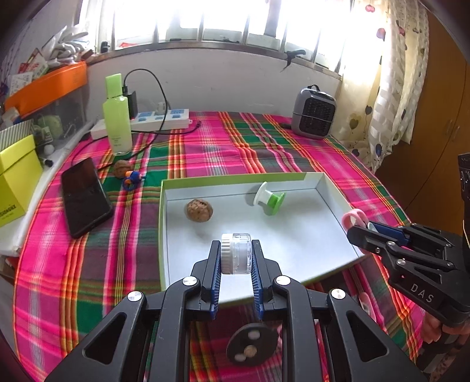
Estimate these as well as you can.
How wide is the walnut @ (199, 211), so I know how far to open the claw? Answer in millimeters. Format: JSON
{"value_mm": 30}
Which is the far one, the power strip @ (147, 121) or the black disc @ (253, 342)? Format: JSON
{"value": "power strip"}
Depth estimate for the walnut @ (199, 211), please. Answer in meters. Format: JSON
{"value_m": 0.197}
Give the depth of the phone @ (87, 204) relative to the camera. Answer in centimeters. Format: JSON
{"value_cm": 19.0}
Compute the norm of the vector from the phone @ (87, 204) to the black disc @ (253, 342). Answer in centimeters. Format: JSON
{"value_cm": 25.7}
